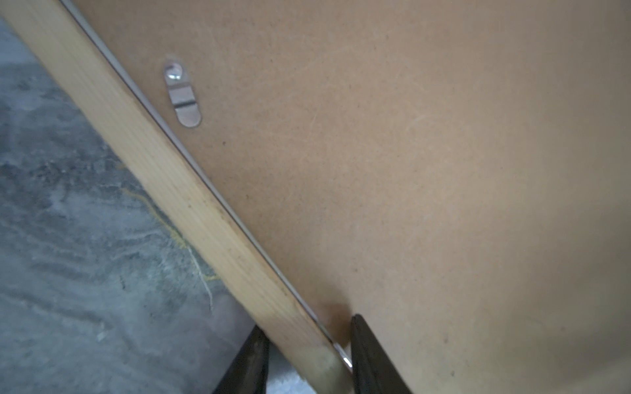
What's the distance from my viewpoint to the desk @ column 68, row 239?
8.1 cm

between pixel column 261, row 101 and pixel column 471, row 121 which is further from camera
pixel column 471, row 121

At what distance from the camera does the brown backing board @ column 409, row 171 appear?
10.7 cm

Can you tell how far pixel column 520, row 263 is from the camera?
12.4 cm

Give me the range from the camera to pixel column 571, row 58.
13.8 cm

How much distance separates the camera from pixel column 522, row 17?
12.8 cm

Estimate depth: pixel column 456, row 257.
11.3 cm

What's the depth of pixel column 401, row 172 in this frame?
10.6 cm

